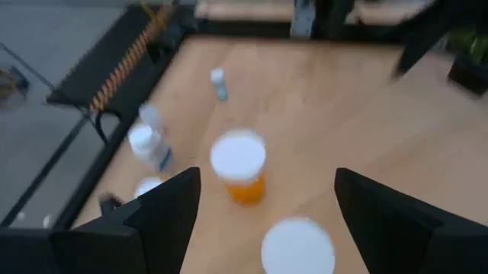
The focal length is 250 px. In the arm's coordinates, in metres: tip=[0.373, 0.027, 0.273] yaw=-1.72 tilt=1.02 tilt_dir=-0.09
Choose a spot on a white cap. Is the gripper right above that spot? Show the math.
White cap: pixel (297, 248)
Spot straight below the gripper: (271, 228)
Gap right in the picture ≈ 0.016 m
Gap up in the picture ≈ -0.013 m
Picture right, in the arm's axes = (cos(yaw), sin(yaw)) = (cos(-1.72), sin(-1.72)) = (-0.149, -0.989)
Picture up, in the arm's axes = (-sin(yaw), cos(yaw)) = (0.989, -0.149)
Move = gap right × picture right + gap up × picture up = 0.016 × (-0.149, -0.989) + (-0.013) × (0.989, -0.149) = (-0.015, -0.014) m
Goal = tip + move = (0.373, 0.027) + (-0.015, -0.014) = (0.358, 0.013) m
Distance to move = √((-0.015)² + (-0.014)²) = 0.021 m
Lined up (within 0.02 m)? 0.021 ≥ 0.02, so no
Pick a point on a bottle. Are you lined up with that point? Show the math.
Bottle: pixel (217, 72)
Spot straight below the gripper: (271, 228)
Gap right in the picture ≈ -0.084 m
Gap up in the picture ≈ 0.346 m
Picture right, in the arm's axes = (cos(yaw), sin(yaw)) = (cos(-1.72), sin(-1.72)) = (-0.149, -0.989)
Picture up, in the arm's axes = (-sin(yaw), cos(yaw)) = (0.989, -0.149)
Move = gap right × picture right + gap up × picture up = -0.084 × (-0.149, -0.989) + 0.346 × (0.989, -0.149) = (0.355, 0.032) m
Goal = tip + move = (0.373, 0.027) + (0.355, 0.032) = (0.728, 0.059) m
Distance to move = √(0.355² + 0.032²) = 0.356 m
Lined up (within 0.02 m)? 0.356 ≥ 0.02, so no
